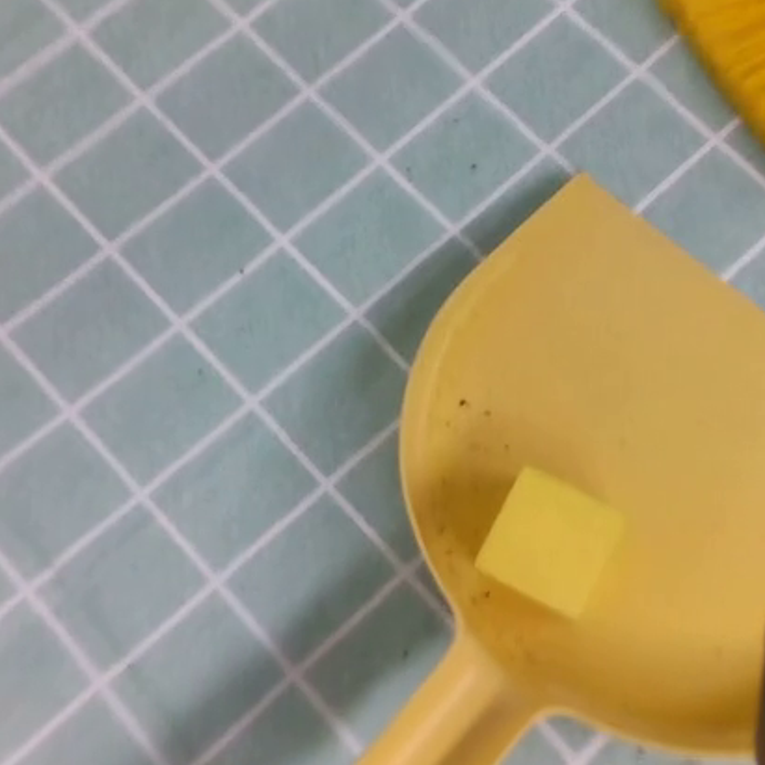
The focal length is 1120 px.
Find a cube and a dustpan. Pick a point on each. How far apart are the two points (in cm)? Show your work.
Cube: at (550, 544), depth ≈ 36.4 cm
Dustpan: at (708, 408), depth ≈ 39.3 cm
Difference in the image plane ≈ 7.3 cm
Depth difference = 39.3 - 36.4 = 2.9 cm
Distance = sqrt(difference in the image plane^2 + depth difference^2) = sqrt(7.3^2 + 2.9^2) = 7.9 cm
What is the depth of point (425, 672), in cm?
36.9
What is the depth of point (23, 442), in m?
0.40
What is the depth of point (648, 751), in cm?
36.3
